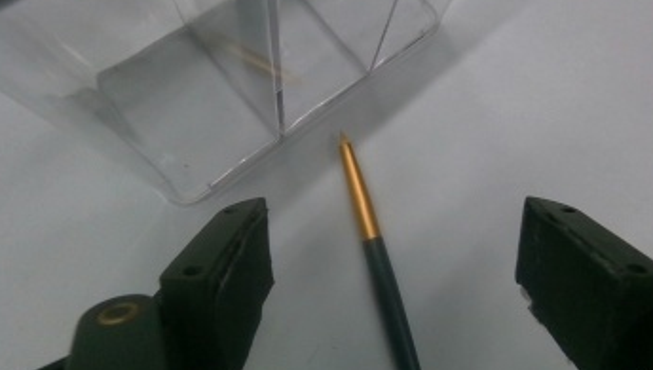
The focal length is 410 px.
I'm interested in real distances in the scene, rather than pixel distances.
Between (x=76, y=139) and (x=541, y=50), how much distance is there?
0.181m

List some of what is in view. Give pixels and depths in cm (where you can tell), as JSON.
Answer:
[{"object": "dark green brush", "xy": [384, 283], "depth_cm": 13.9}, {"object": "clear divided box", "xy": [238, 57]}]

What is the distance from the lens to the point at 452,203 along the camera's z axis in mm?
150

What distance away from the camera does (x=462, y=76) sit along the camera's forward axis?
6.41 inches

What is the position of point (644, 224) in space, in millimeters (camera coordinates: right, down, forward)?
(128, 16, 155)

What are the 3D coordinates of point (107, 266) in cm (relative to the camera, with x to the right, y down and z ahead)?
(-7.0, 2.6, 13.6)

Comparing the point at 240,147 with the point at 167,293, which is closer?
the point at 167,293

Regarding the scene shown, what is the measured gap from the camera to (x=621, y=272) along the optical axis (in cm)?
6.3

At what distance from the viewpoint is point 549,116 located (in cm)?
16.2

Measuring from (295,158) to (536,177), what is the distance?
0.094m

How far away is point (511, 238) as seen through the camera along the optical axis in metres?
0.149

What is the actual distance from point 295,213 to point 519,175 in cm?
8.7

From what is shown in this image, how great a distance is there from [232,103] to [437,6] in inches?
3.23

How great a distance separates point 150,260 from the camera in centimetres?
13.8

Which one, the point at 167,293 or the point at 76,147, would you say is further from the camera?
the point at 76,147

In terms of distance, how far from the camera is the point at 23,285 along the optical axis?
133 mm

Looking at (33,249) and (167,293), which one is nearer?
(167,293)

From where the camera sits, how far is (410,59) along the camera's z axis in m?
0.163
